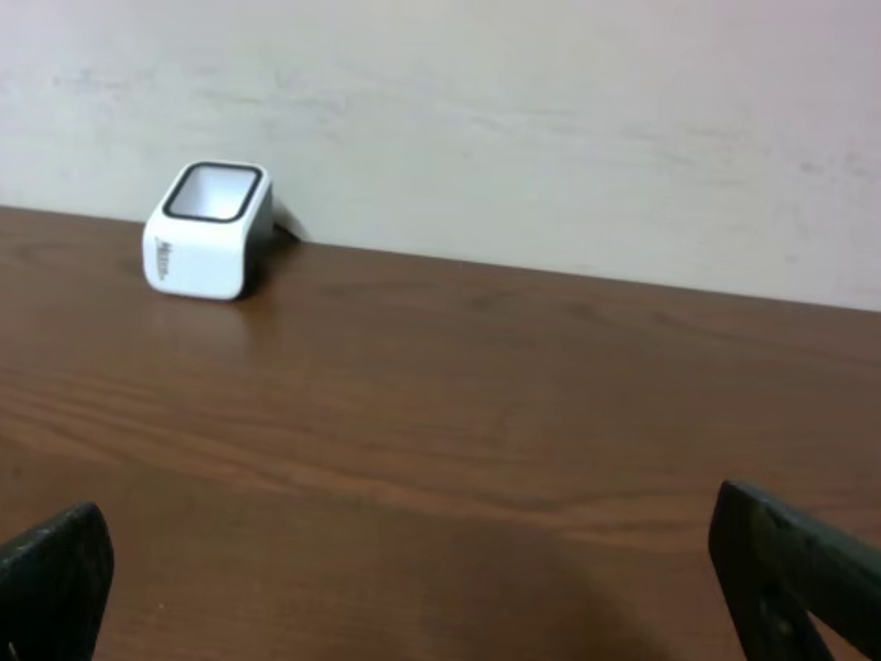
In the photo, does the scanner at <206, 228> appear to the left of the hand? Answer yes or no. yes
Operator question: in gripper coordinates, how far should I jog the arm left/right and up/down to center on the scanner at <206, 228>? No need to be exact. left by 0.16 m; down by 0.05 m
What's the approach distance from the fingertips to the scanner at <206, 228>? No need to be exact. 0.39 m
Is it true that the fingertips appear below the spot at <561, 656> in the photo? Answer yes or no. no
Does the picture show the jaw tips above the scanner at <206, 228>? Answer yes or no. no
